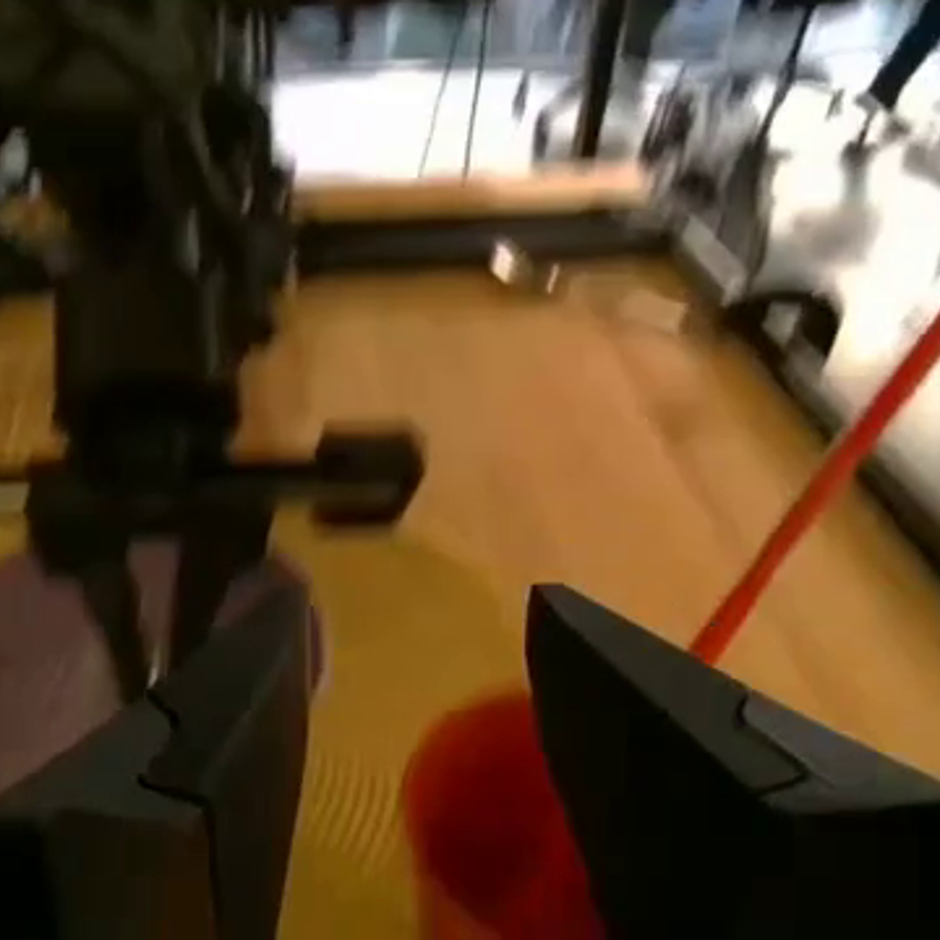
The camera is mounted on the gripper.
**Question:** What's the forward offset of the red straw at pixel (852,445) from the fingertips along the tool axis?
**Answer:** Close to 4.0 inches.

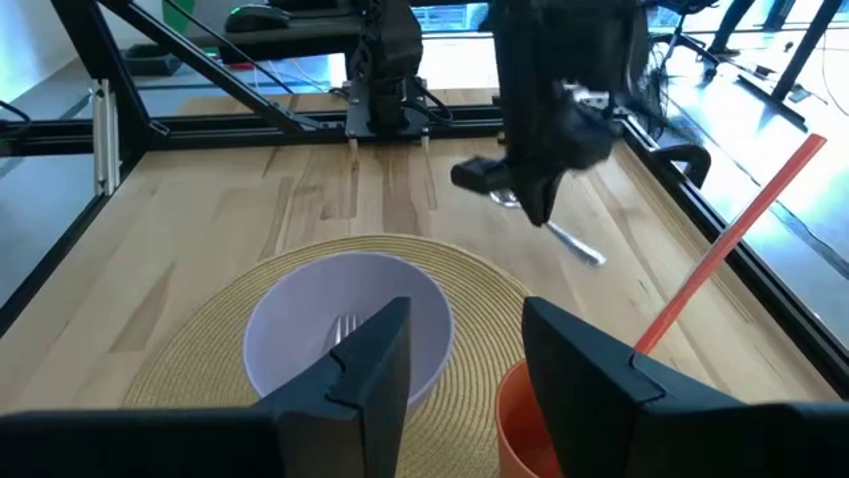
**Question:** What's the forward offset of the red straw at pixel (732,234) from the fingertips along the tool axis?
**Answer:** Close to 3.8 inches.

